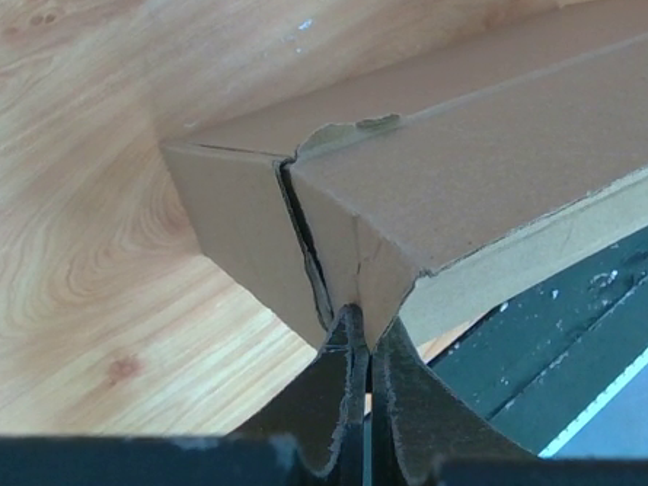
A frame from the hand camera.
Say whether the spot at (536,200) sits closer to the lens than the spot at (143,370) does.
Answer:
Yes
In the actual world, the spot at (536,200) is how far from the spot at (66,357)? Use millimetres.
Answer:
I get 262 mm.
Is it the case that the spot at (35,413) is closer to the camera than the spot at (459,185)?
Answer:
No
Depth estimate for the spot at (190,131), please. Use millimetres.
Answer:
Roughly 315 mm.
distance from camera to the spot at (283,352)? Use millimetres.
Answer:
It's roughly 354 mm from the lens.
How far off is the spot at (66,357) from whoever took this picture? Use millimetres.
Answer:
310 mm.
dist the spot at (143,370) to the spot at (35,413)? Use millimetres.
Answer:
Best guess: 52 mm.
